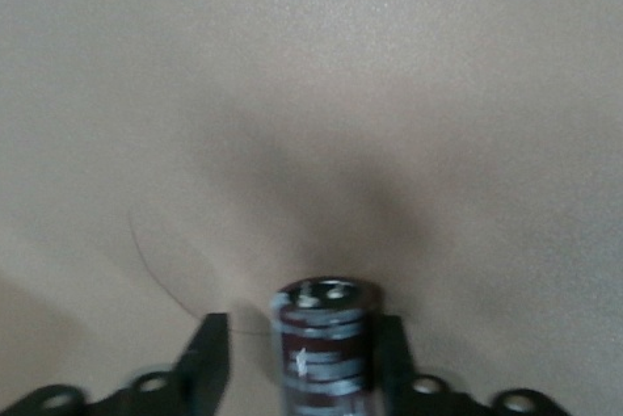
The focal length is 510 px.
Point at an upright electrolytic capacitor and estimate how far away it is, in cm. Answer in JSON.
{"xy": [325, 368], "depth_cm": 13.6}
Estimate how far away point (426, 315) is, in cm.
15.9
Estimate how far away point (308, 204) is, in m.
0.16
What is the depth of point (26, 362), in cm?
18.5
